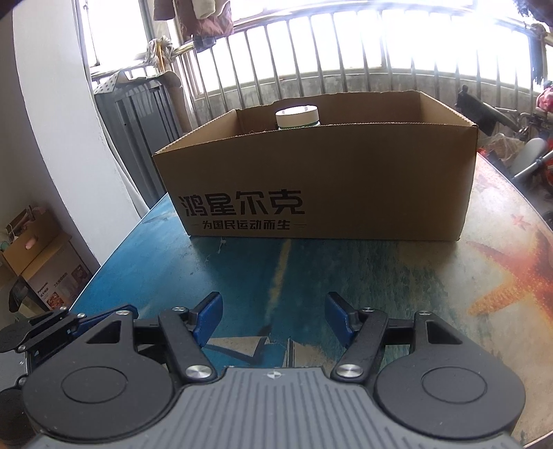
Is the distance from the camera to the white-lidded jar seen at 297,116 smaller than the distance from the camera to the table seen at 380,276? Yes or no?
no
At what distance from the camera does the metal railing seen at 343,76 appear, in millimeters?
1413 mm
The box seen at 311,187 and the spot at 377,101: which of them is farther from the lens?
the spot at 377,101
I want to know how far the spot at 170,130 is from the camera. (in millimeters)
1244 mm
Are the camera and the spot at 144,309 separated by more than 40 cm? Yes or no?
no
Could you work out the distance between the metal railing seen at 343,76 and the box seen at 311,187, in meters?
1.606 m
